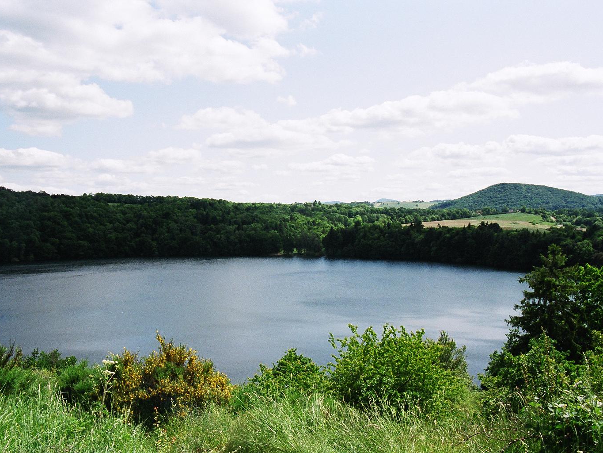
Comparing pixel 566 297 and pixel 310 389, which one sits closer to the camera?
pixel 310 389

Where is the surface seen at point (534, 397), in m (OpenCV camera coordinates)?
(2.25, 1.65, 4.56)

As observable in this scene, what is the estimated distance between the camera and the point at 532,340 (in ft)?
48.3

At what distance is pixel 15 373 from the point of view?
6678 millimetres

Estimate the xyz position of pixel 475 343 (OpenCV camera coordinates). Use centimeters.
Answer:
(1149, 771, 3119)

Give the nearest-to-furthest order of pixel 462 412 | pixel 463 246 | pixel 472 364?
pixel 462 412
pixel 472 364
pixel 463 246

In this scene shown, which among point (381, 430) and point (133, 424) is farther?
point (133, 424)

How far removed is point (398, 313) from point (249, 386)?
3403 cm

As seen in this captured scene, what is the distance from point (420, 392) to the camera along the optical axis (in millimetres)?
7493

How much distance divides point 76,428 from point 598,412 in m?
3.81

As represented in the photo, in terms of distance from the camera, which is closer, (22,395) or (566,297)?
(22,395)

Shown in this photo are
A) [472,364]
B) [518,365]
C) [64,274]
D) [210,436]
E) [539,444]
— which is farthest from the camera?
[64,274]

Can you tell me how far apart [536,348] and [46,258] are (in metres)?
82.9

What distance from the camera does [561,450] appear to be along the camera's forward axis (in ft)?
11.2

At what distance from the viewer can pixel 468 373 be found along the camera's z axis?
24.1 metres

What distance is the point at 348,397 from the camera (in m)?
7.40

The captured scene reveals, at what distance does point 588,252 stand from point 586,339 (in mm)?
45013

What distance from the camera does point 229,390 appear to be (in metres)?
8.13

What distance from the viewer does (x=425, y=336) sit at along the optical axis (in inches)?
1253

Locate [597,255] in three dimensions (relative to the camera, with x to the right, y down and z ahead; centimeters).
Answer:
(3189, 317, 5091)

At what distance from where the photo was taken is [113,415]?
14.7ft

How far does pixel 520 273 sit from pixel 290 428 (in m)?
64.0

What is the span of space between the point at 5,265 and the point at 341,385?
77.8 metres
